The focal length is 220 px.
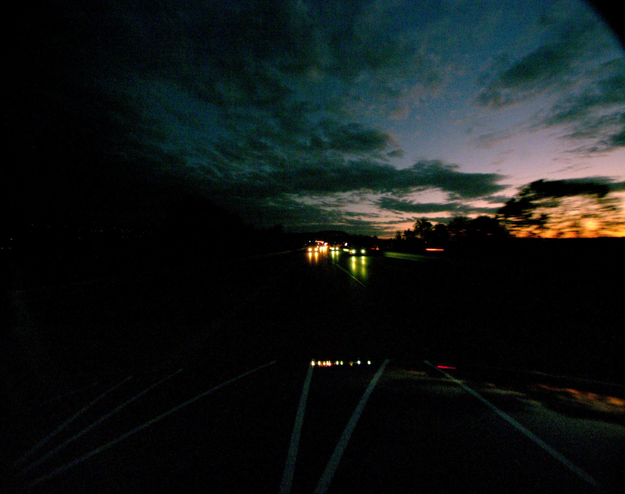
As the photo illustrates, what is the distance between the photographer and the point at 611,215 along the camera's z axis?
26.4 metres

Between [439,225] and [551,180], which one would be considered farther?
[439,225]

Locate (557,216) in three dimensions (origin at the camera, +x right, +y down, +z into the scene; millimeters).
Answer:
(31701, -4300, 28544)

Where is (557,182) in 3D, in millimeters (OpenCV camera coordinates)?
(30952, -8441, 27851)

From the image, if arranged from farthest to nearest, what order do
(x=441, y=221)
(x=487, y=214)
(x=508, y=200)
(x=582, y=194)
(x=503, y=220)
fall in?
(x=441, y=221) → (x=487, y=214) → (x=503, y=220) → (x=508, y=200) → (x=582, y=194)

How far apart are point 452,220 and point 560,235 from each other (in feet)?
72.4

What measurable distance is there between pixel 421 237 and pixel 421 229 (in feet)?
9.24

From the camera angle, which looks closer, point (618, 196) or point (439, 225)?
point (618, 196)

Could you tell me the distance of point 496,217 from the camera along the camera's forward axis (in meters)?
40.6

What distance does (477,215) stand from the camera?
43239mm

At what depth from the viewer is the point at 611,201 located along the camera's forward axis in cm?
2488

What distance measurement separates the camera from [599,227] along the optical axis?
2468 centimetres

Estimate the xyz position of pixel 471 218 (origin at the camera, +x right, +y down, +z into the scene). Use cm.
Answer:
(3336, -659, 4649)

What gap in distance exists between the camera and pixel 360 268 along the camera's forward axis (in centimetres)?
1546

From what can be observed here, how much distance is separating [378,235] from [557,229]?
2328 cm

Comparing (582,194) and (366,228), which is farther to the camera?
(366,228)

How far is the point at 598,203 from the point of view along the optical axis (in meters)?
24.2

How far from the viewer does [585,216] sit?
2557 centimetres

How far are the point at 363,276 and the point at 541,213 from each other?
136ft

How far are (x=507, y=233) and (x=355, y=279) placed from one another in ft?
128

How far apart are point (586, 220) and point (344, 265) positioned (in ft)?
111

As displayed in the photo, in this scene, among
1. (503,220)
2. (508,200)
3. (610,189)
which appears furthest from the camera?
(503,220)

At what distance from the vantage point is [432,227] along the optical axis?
63.2 m
